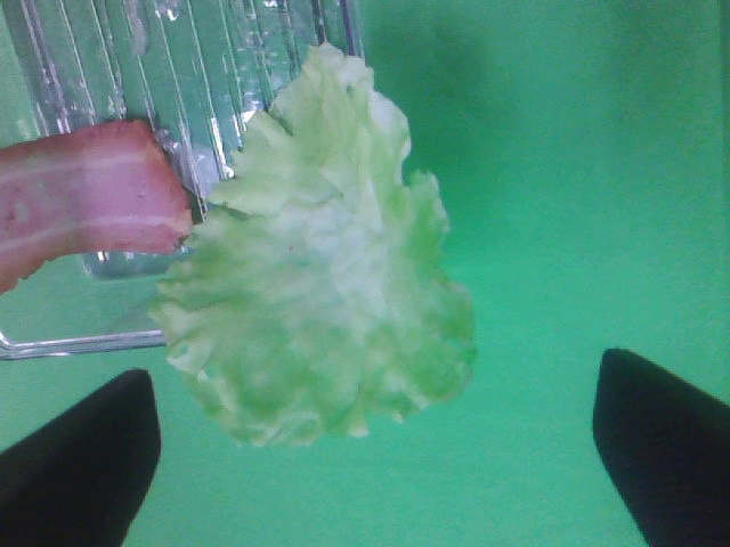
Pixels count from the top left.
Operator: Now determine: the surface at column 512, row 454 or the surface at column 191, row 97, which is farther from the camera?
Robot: the surface at column 512, row 454
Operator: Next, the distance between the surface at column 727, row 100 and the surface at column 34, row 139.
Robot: 0.238 m
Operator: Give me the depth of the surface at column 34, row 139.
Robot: 0.211 m
